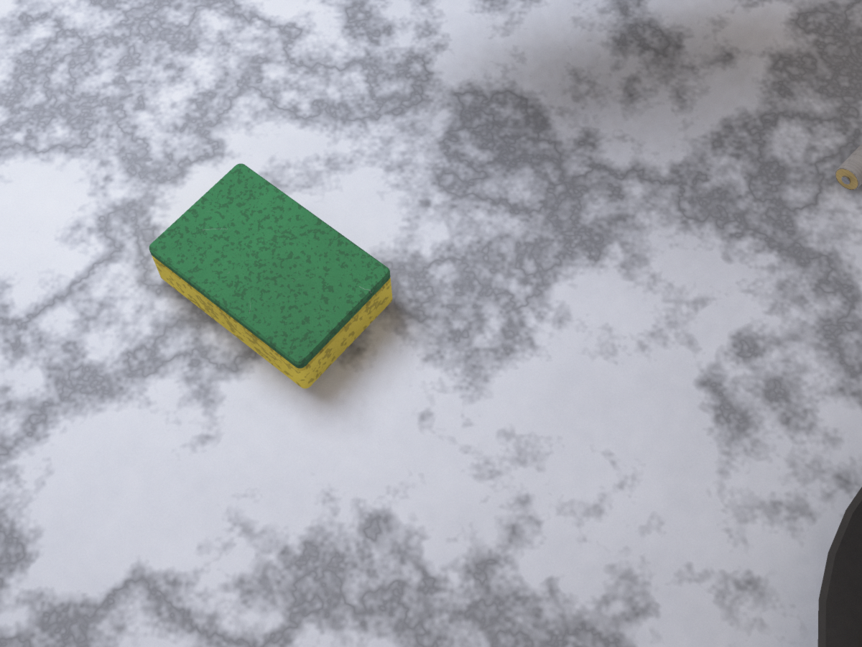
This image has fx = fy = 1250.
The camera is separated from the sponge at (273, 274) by 0.598 m.
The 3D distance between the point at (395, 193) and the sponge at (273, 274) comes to 0.091 m.
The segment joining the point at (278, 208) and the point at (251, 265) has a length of 0.034 m.
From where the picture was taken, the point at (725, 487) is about 0.575 m away.
